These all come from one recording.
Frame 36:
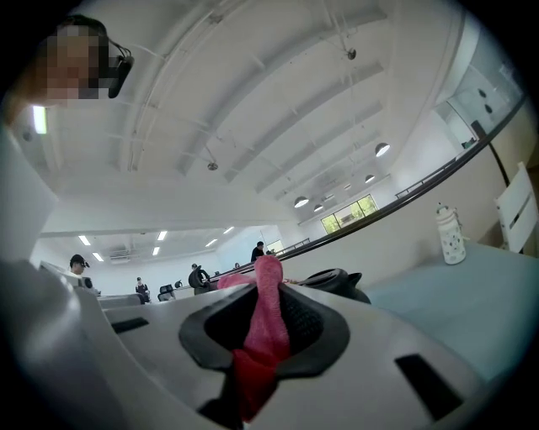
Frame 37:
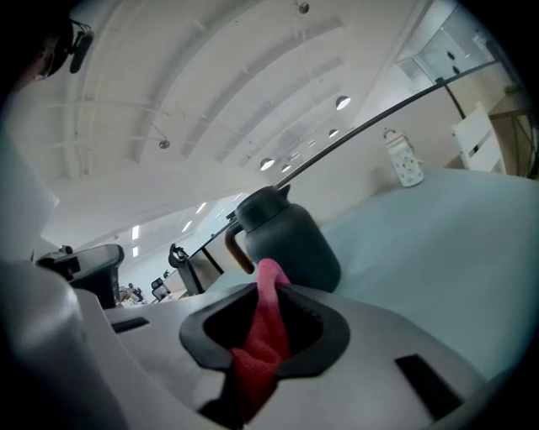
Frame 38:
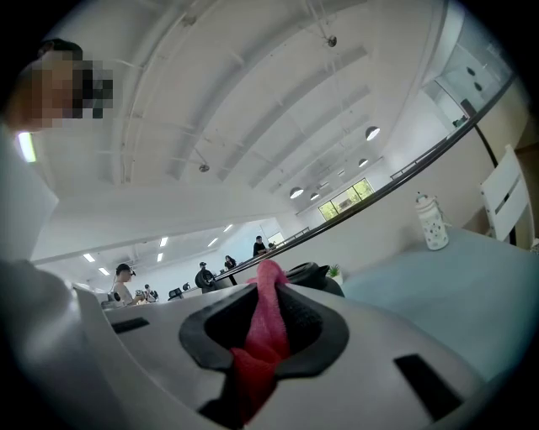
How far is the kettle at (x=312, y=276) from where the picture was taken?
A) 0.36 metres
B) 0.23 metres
B

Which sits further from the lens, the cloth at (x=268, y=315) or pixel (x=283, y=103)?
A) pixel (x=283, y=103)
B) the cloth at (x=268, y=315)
A

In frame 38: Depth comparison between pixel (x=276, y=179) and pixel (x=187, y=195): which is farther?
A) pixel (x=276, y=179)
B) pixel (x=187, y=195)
A

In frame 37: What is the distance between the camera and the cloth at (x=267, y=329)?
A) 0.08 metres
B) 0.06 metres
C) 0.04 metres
A

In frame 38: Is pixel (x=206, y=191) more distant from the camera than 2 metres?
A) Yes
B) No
A

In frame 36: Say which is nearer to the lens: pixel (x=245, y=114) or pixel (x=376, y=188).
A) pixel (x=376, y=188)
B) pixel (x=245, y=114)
B

